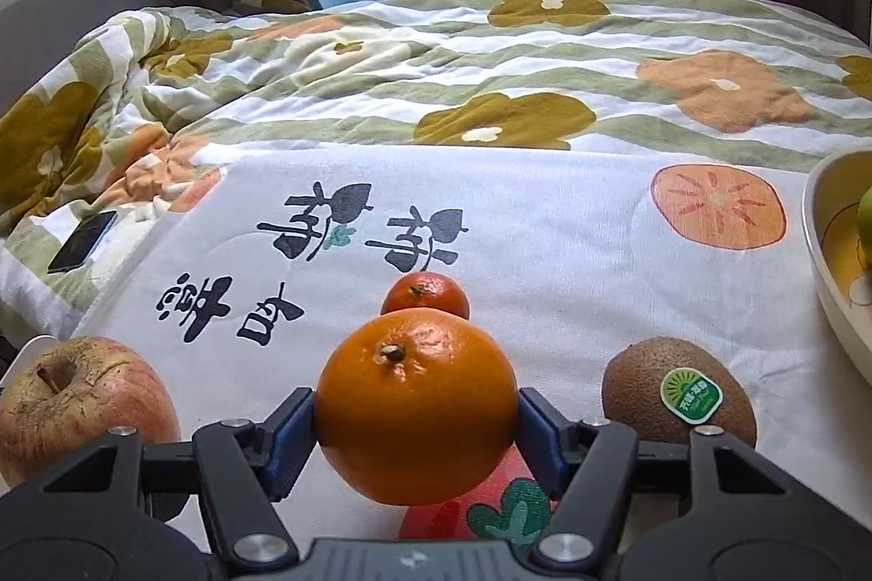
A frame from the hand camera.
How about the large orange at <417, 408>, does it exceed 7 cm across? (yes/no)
no
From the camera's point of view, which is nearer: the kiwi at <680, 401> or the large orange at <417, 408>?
The closer one is the large orange.
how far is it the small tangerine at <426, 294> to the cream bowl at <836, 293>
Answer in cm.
Straight line: 17.4 cm.
